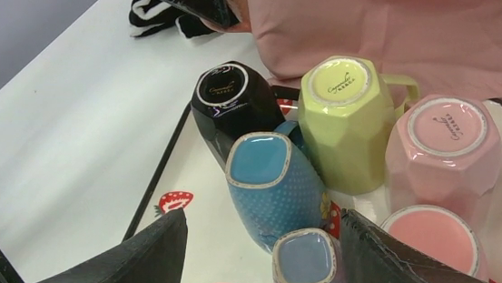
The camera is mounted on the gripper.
In the picture, if the pink cup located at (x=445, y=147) slid a little to the right, would the sideways gap between the pink cup and the black mug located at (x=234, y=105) widen?
Answer:
yes
Splitting the picture with one vertical line so the pink cup and the black mug land on different sides, which side gets the black mug: right or left?
Answer:
left
